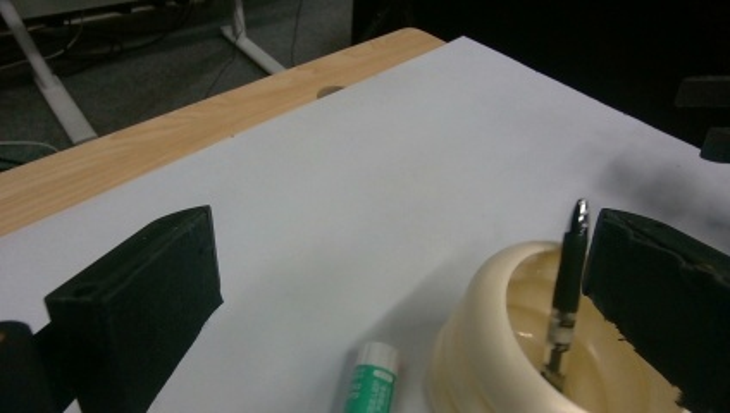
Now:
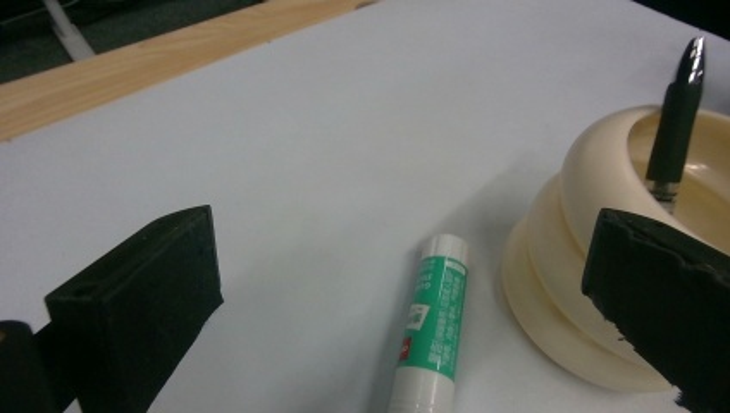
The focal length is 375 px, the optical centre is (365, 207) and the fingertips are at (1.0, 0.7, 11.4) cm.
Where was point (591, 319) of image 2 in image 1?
out of view
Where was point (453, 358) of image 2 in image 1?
out of view
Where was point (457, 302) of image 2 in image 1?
[381, 411]
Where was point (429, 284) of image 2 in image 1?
[358, 394]
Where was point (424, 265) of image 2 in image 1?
[355, 373]
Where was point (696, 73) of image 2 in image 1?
[582, 227]
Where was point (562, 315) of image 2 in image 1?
out of view
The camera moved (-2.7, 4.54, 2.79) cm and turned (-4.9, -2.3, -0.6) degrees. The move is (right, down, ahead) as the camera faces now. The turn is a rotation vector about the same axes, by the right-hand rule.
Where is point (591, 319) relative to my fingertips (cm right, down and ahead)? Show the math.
Same point in image 1: out of view, so can't triangulate
Estimated depth: about 14.6 cm
Right of the camera = (x - centre x) * depth / focal length = (591 - 365) * 14.6 / 375 = 8.8 cm
Down from the camera = (y - centre y) * depth / focal length = (319 - 207) * 14.6 / 375 = 4.4 cm
Offset = (right, down, depth) - fingertips = (8.8, 4.4, 14.6) - (1.0, 0.7, 11.4) = (7.8, 3.7, 3.2) cm
Between the fingers? no
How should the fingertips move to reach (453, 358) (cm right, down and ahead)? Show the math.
Same point in image 1: out of view, so can't triangulate
Estimated depth: about 16.1 cm
Right of the camera = (x - centre x) * depth / focal length = (453 - 365) * 16.1 / 375 = 3.8 cm
Down from the camera = (y - centre y) * depth / focal length = (358 - 207) * 16.1 / 375 = 6.5 cm
Offset = (right, down, depth) - fingertips = (3.8, 6.5, 16.1) - (1.0, 0.7, 11.4) = (2.8, 5.8, 4.7) cm
Between the fingers? no
